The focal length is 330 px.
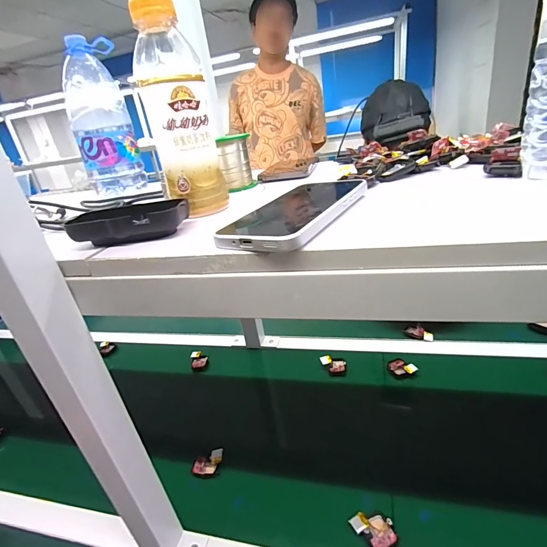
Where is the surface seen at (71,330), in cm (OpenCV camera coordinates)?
(-18.3, 5.1, 30.2)

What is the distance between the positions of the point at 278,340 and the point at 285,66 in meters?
1.189

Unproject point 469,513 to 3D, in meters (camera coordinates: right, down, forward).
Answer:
(0.262, 0.321, 0.445)

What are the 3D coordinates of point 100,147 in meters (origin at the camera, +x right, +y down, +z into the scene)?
(-0.288, -0.210, 0.554)

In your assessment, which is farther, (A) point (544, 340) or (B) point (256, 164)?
(B) point (256, 164)

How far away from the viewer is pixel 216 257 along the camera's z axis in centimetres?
25.7

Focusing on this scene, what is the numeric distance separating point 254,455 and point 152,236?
857mm

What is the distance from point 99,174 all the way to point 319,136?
1262 millimetres

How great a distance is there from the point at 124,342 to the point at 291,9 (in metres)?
1.440

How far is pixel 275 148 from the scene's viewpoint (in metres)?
1.516

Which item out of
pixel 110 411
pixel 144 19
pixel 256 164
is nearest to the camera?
pixel 144 19

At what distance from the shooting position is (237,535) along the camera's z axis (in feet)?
1.481

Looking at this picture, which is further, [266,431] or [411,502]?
[266,431]

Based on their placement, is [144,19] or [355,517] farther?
[355,517]

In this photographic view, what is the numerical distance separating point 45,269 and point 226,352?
22.32 inches

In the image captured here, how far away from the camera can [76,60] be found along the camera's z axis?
536 mm

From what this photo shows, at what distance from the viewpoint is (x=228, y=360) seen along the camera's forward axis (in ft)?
2.622

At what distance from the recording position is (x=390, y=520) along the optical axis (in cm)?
43.4

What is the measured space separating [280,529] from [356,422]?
2.152ft

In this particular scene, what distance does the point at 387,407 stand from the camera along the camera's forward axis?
104.0cm

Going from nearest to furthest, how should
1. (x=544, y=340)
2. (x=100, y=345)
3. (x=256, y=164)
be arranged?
1. (x=544, y=340)
2. (x=100, y=345)
3. (x=256, y=164)

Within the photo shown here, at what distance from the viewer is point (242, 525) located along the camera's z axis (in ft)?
1.511

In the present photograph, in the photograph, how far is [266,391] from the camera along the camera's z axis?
0.909 m
